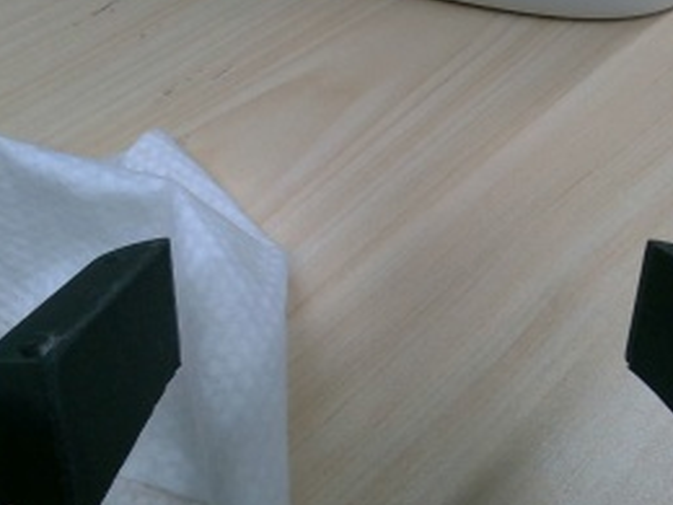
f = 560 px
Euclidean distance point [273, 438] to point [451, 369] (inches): 2.0
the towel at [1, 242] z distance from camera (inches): 5.6
